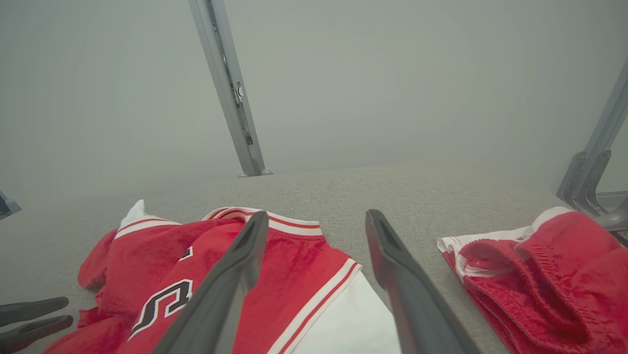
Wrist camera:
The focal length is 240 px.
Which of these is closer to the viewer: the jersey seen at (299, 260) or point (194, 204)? The jersey seen at (299, 260).
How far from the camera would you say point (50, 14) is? Approx. 541 millimetres.
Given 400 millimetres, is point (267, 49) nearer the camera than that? No.
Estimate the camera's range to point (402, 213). Approx. 313 millimetres.
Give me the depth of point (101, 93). Approx. 647 millimetres.
